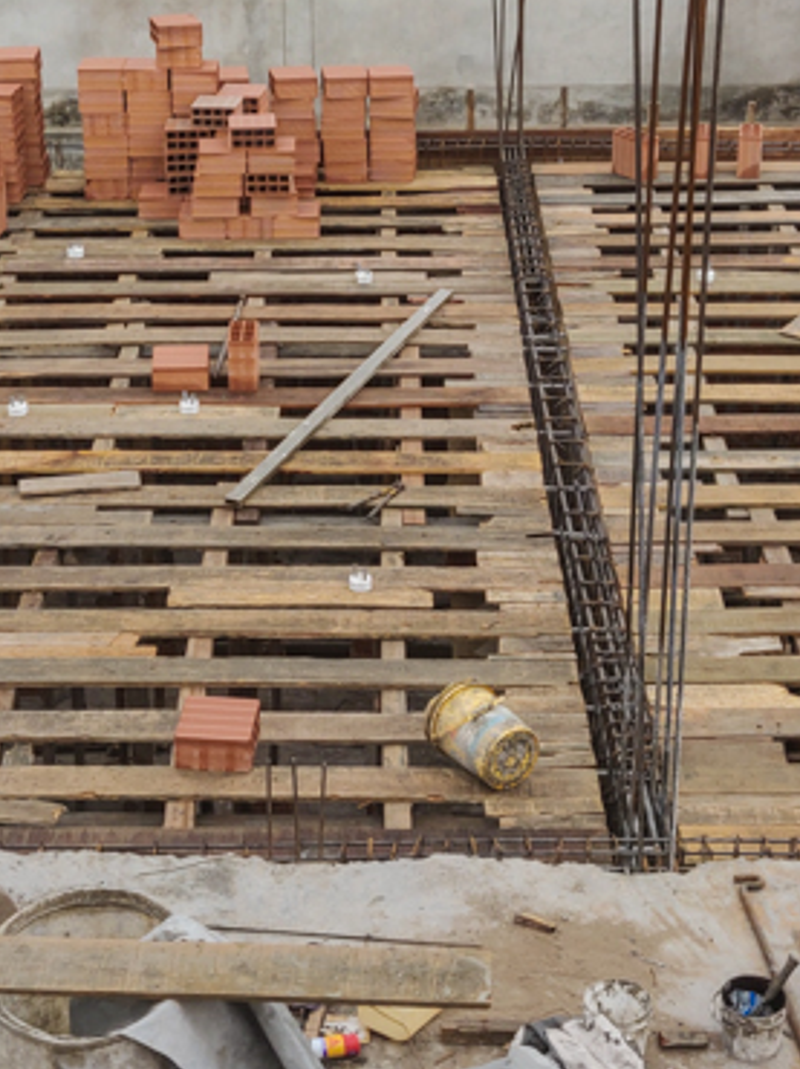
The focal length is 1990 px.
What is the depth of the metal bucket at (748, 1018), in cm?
524.6
